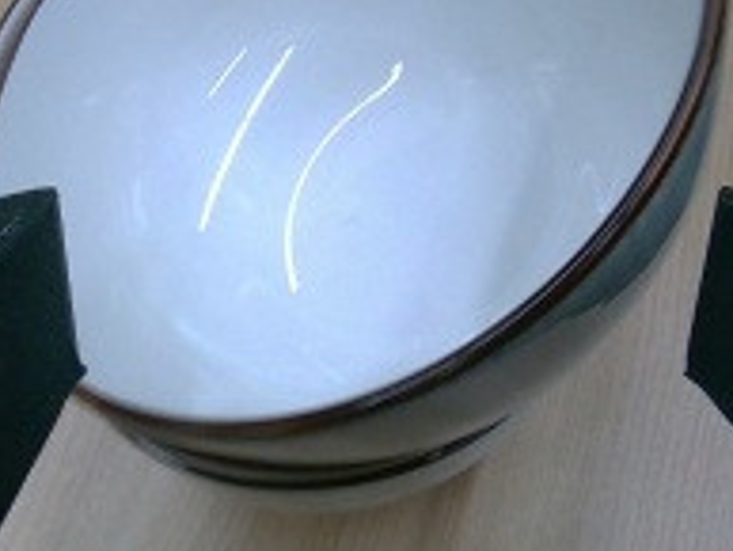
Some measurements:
Q1. Camera-to-spot at pixel (598, 279) range?
[A] 7.4 centimeters
[B] 30.5 centimeters
[C] 11.9 centimeters
[D] 19.0 centimeters
A1. C

Q2. What's the depth to the spot at pixel (195, 522)?
[A] 20.2 centimeters
[B] 43.3 centimeters
A2. A

Q3. What is the direct line distance between the spot at pixel (195, 522) and the spot at pixel (670, 530)?
[A] 17.0 centimeters
[B] 11.3 centimeters
A3. B

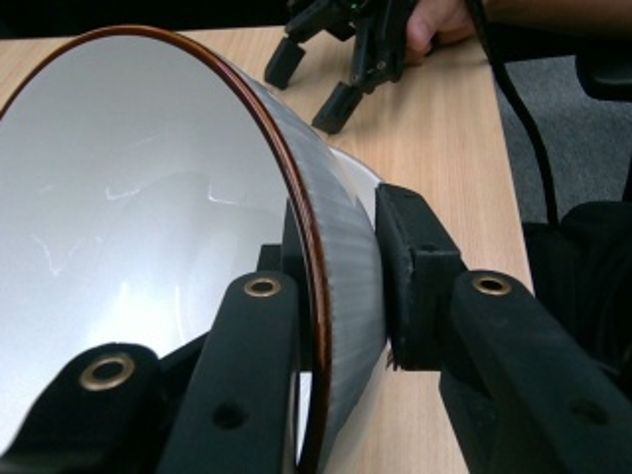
Q4. Camera-to-spot at pixel (103, 125) range?
[A] 15.5 centimeters
[B] 9.7 centimeters
A4. A

Q5. What's the depth to the held bowl located at (123, 245)?
[A] 35.0 centimeters
[B] 67.9 centimeters
[C] 18.1 centimeters
A5. C

Q6. What is the direct line distance between the spot at pixel (119, 95) and the held bowl located at (123, 245)?
[A] 3.5 centimeters
[B] 6.6 centimeters
A6. B

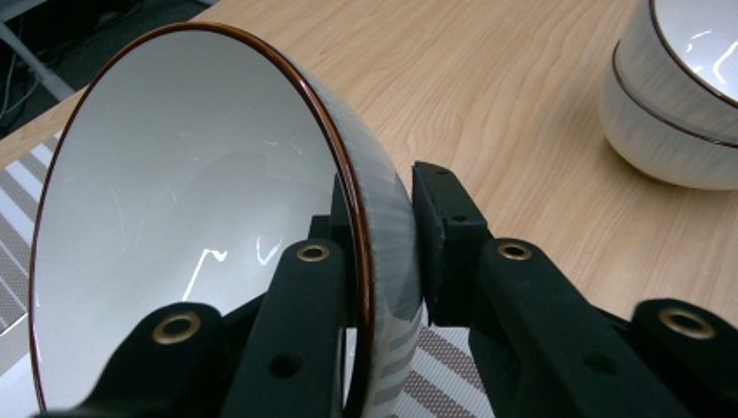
Q7. Camera-to-mat located at (442, 378) range?
[A] 26.9 centimeters
[B] 19.1 centimeters
A7. B

Q8. What's the depth to the spot at pixel (470, 296)?
[A] 8.3 centimeters
[B] 5.6 centimeters
A8. A

Q9. What is the direct line distance between the mat located at (442, 378) and the spot at pixel (335, 67)?
[A] 58.0 centimeters
[B] 120.8 centimeters
[C] 251.6 centimeters
[D] 27.9 centimeters
A9. D

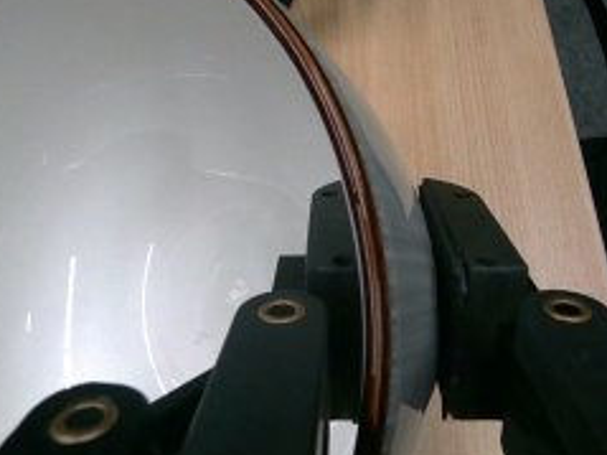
Q10. Camera-to-bowl located at (74, 219) range?
[A] 8.8 centimeters
[B] 38.2 centimeters
[C] 18.3 centimeters
[D] 79.8 centimeters
A10. C

Q11. What's the depth to the spot at pixel (24, 382)?
[A] 164.9 centimeters
[B] 18.1 centimeters
[C] 37.8 centimeters
[D] 78.9 centimeters
A11. B

Q12. What is the direct line distance between the bowl located at (74, 219) and the spot at pixel (554, 250)?
[A] 16.3 centimeters
[B] 8.6 centimeters
A12. A

